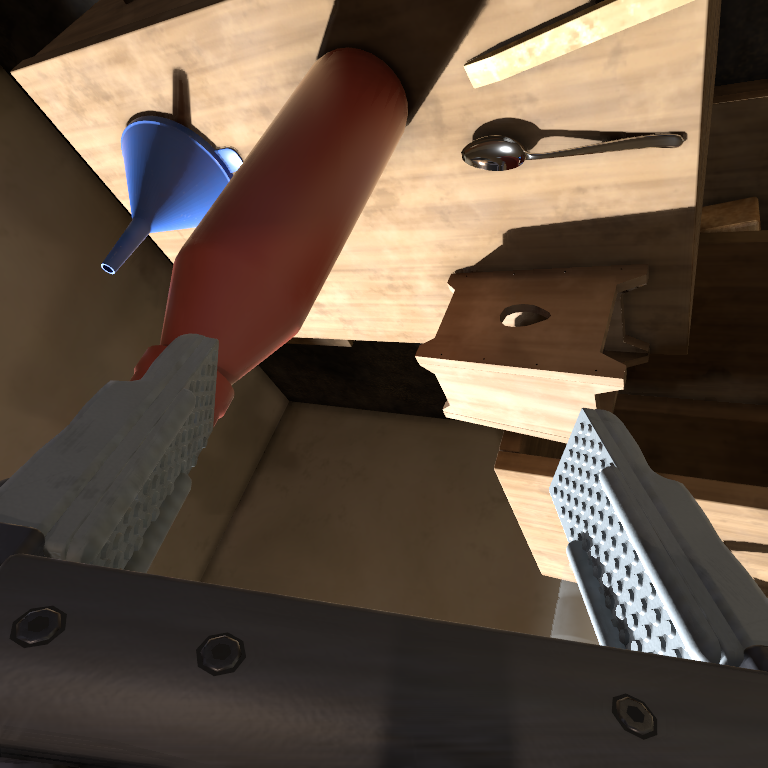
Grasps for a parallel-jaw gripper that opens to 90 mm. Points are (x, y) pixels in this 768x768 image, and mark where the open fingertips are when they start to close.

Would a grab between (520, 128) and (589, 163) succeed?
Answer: No

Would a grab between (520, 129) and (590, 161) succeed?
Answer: No

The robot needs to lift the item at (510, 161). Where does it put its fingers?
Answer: [[547, 127], [547, 164]]

